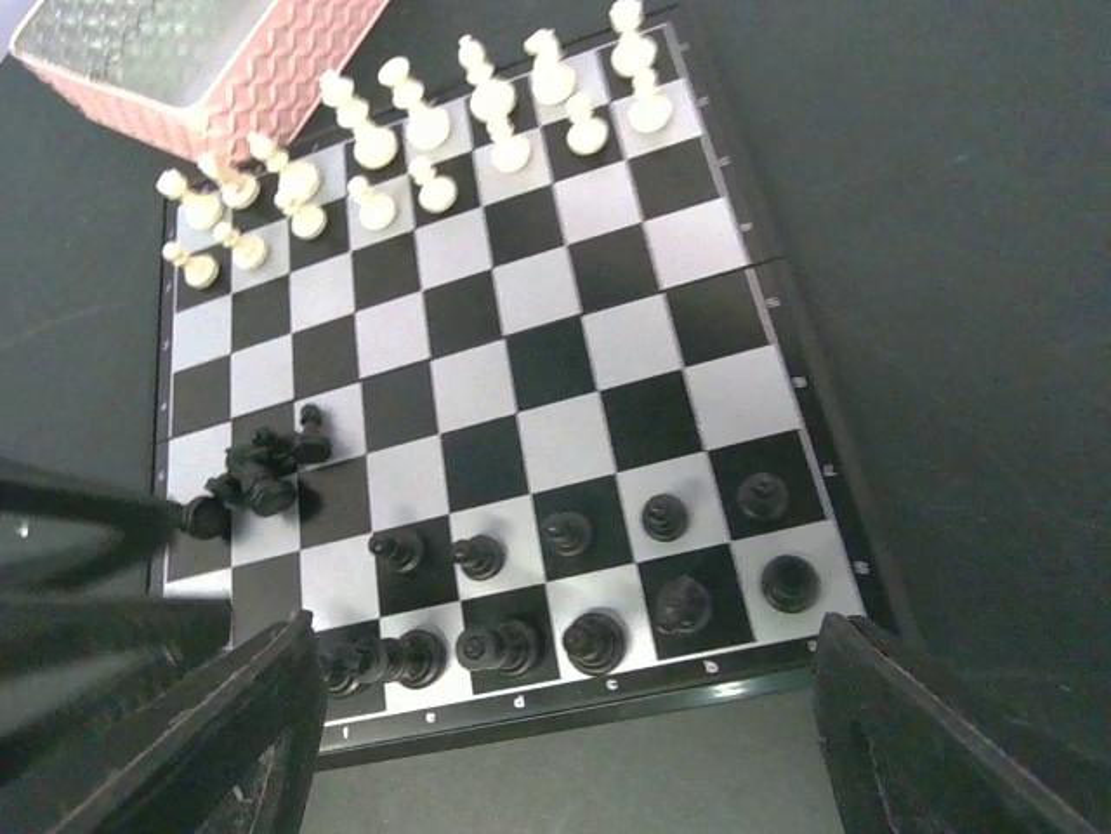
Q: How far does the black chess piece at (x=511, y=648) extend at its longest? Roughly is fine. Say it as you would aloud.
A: One inch.
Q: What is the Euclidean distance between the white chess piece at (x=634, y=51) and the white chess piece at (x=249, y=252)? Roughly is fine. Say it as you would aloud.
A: Eight inches.
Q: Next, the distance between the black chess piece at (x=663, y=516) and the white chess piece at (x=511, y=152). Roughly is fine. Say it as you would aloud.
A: Seven inches.
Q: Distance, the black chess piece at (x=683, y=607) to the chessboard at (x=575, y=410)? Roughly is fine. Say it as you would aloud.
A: Three inches.
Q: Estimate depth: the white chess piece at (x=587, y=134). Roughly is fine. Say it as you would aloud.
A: Eleven inches.
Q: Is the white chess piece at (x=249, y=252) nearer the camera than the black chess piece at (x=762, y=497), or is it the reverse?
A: The black chess piece.
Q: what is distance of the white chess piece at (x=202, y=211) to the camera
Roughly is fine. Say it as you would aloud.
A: Thirteen inches.
